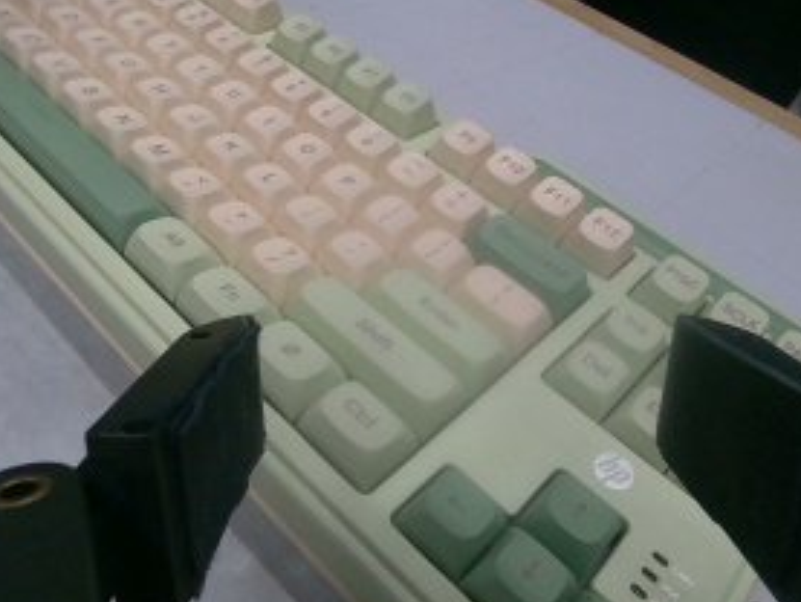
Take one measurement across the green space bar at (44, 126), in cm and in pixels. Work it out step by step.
Actual size ≈ 1.7 cm
Opposite edges: (21, 150), (60, 111)
Size in the image = sqrt((60 - 21)^2 + (150 - 111)^2) = 55 px
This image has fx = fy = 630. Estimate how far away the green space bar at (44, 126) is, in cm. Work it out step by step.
Depth = focal length * actual size / size in the image = 630 * 1.7 / 55 = 19.5 cm
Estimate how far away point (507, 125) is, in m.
0.31
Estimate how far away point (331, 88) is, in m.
0.23
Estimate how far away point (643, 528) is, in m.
0.14
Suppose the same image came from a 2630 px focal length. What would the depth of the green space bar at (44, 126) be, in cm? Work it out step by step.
Depth = focal length * actual size / size in the image = 2630 * 1.7 / 55 = 81.3 cm
